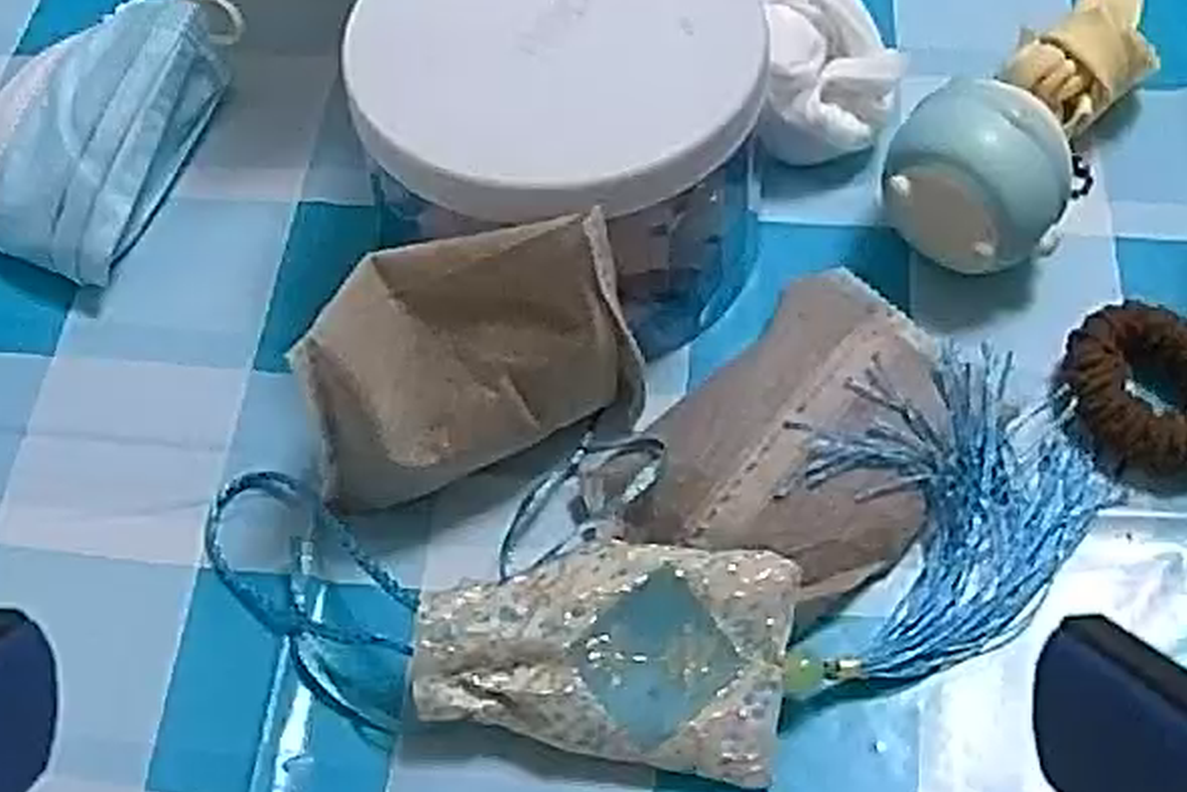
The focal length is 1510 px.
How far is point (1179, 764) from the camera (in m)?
0.107
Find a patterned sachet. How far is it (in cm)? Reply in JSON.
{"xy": [603, 682], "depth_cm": 30.2}
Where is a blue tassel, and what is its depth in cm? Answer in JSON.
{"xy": [946, 510], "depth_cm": 33.8}
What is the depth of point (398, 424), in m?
0.326
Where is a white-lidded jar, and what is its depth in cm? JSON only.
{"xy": [555, 77], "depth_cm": 33.6}
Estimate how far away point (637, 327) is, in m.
0.366
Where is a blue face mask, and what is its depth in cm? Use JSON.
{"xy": [91, 158], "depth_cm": 39.2}
